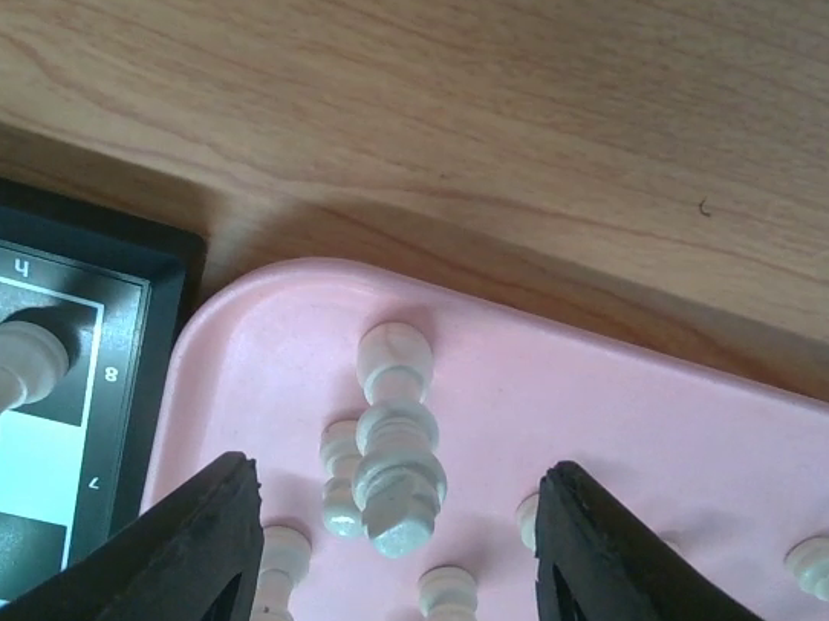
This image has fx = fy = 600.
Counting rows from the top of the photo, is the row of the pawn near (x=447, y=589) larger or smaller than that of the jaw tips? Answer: larger
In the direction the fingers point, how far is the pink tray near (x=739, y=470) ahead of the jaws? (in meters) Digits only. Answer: 0.051
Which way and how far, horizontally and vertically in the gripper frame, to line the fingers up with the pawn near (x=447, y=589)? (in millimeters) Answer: right: 12 and down: 79
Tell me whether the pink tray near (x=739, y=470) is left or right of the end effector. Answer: right
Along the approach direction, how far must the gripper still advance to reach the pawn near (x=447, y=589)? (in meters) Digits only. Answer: 0.042
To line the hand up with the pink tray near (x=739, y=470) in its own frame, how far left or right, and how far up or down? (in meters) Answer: right: 0.089 and down: 0.043
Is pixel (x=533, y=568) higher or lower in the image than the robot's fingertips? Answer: lower
